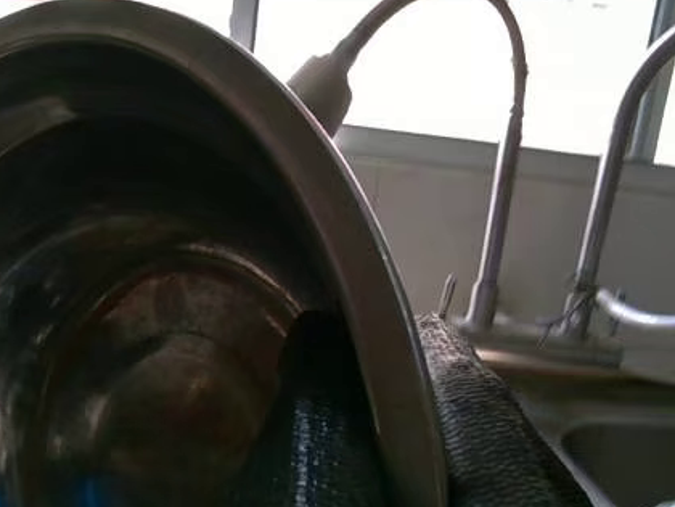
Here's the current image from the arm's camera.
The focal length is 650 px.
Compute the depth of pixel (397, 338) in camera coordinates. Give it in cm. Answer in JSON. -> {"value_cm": 6.3}
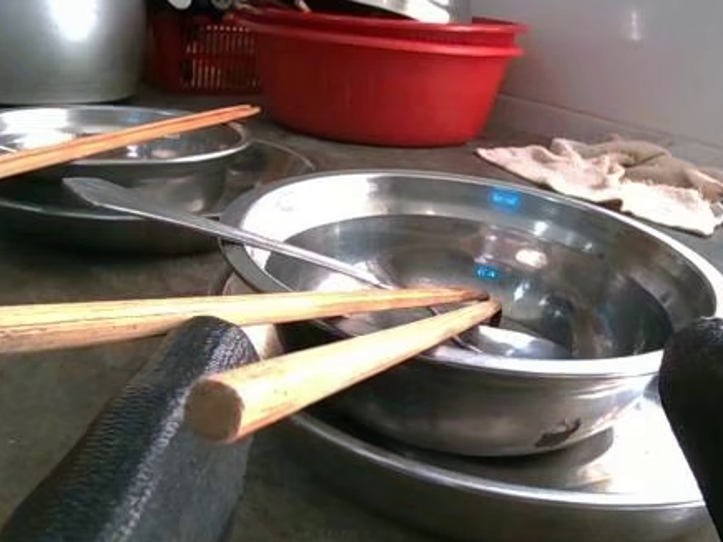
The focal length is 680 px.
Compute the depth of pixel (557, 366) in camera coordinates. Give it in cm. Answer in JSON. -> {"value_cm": 15.0}
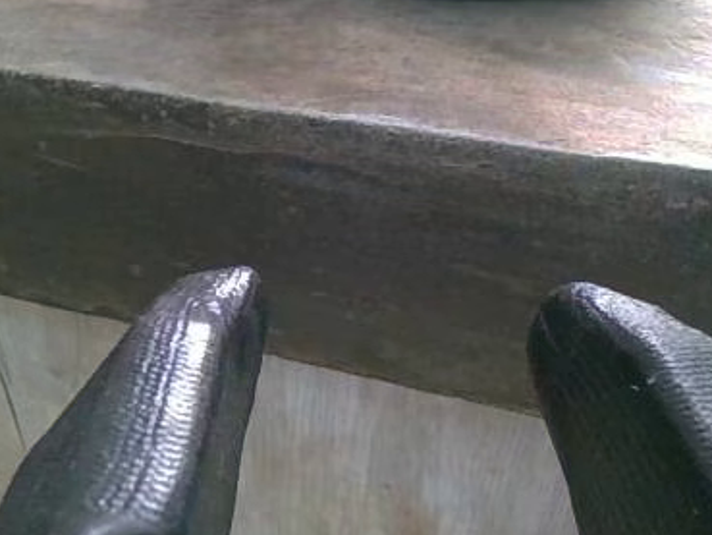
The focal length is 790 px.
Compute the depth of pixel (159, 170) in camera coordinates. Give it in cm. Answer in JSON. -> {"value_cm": 19.0}
